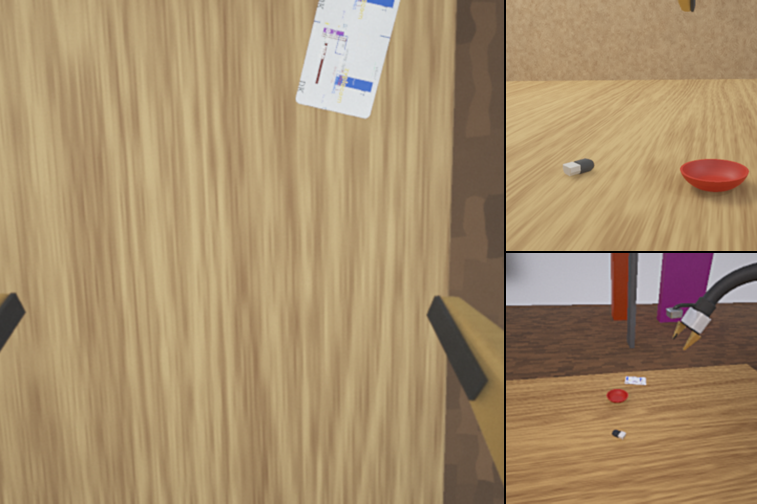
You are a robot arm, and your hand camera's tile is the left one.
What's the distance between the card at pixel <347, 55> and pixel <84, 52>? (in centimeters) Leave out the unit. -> 19.0
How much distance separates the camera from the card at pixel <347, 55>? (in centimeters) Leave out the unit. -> 26.4
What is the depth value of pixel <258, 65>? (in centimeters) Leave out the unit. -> 26.8
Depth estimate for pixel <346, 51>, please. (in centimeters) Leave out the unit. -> 26.4
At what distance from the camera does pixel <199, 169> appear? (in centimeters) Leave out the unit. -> 27.8
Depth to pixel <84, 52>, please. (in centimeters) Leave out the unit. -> 27.2
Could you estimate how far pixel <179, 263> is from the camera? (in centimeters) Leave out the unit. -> 28.7
